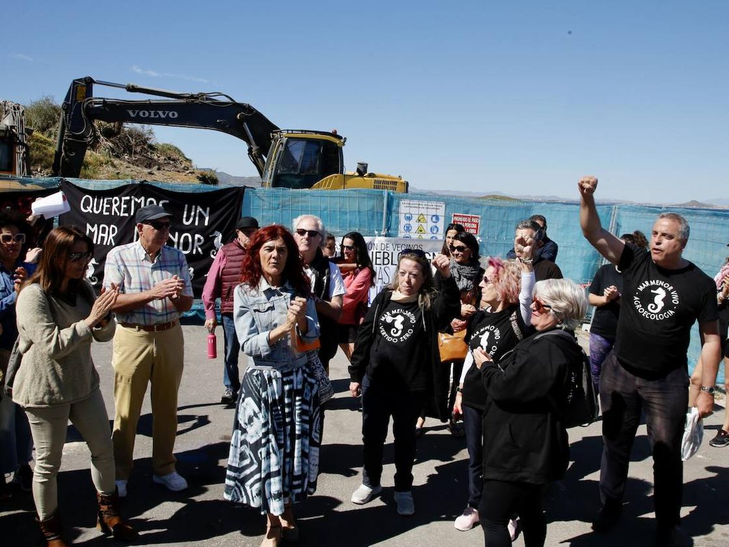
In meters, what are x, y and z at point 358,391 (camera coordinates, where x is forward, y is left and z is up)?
(4.09, 0.04, -0.85)

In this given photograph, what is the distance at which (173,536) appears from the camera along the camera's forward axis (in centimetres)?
351

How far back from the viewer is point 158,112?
1299cm

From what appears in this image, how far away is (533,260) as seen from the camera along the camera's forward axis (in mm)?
4807

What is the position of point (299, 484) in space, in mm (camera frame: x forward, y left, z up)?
(3340, 382, -1248)

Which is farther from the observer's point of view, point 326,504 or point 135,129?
point 135,129

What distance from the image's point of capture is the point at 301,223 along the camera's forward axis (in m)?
4.04

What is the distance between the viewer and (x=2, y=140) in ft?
39.3

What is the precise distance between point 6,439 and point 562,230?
9065 millimetres

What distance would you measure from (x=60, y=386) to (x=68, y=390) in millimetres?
54

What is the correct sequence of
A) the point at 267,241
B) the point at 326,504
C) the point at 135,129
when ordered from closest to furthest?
1. the point at 267,241
2. the point at 326,504
3. the point at 135,129

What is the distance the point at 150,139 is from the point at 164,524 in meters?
29.8

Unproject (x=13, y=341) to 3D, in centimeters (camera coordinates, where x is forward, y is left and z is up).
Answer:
(381, 236, -46)

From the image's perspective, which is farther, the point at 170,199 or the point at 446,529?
the point at 170,199

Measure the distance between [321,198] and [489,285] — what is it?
6.36m

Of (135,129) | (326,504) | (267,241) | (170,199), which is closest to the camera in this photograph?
(267,241)

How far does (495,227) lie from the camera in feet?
33.2

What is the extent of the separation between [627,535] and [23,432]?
13.7 feet

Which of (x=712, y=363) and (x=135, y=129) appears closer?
(x=712, y=363)

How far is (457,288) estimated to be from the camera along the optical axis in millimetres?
3877

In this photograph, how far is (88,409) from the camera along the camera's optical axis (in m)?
3.29

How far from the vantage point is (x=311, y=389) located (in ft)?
11.2

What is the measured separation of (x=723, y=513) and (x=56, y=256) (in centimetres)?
481
